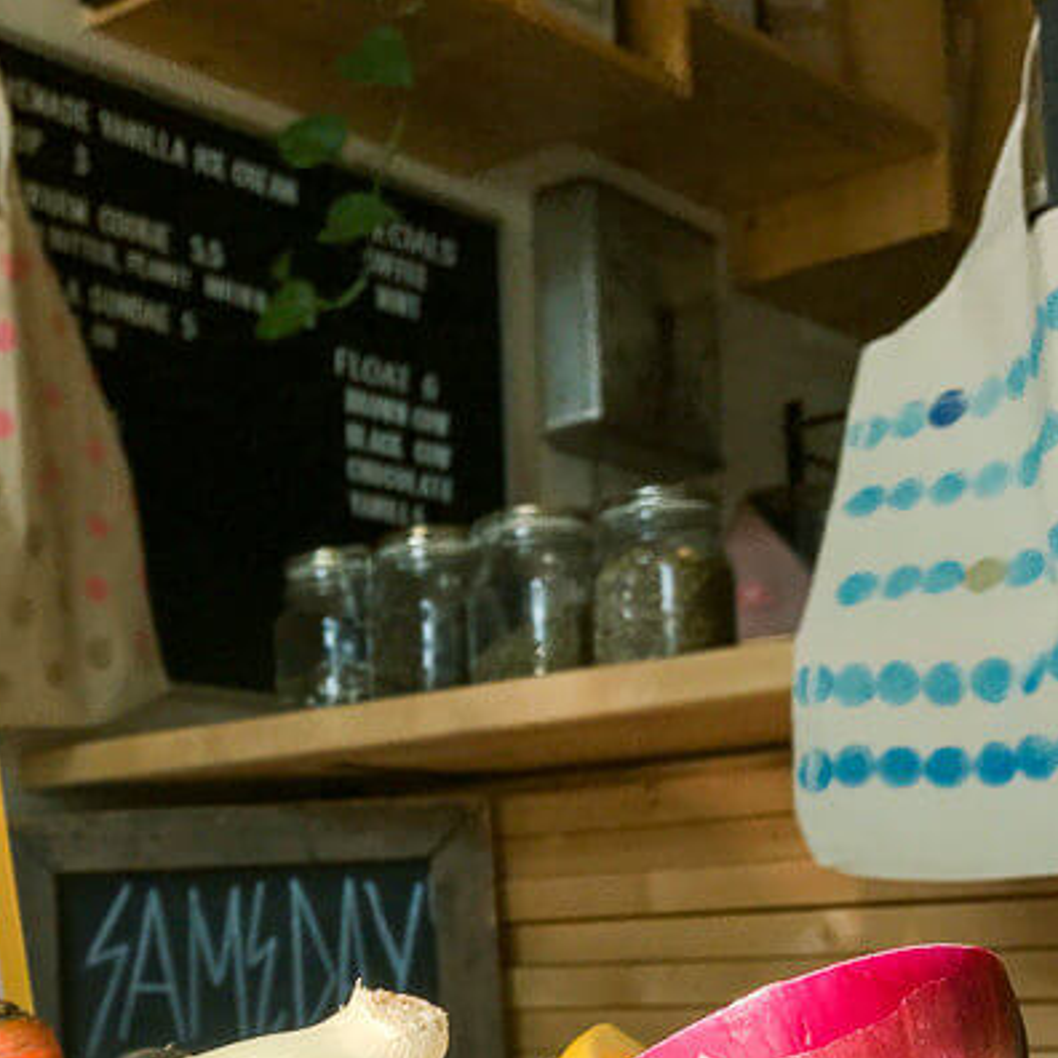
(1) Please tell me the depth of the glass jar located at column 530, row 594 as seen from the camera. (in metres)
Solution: 2.097 m
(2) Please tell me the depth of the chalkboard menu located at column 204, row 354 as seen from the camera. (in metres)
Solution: 2.395 m
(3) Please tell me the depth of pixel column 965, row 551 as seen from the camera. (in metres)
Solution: 1.833 m
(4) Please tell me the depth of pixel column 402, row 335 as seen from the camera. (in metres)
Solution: 2.603 m
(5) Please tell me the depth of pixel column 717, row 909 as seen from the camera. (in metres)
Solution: 2.185 m
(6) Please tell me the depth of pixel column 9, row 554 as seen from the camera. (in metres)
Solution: 2.136 m
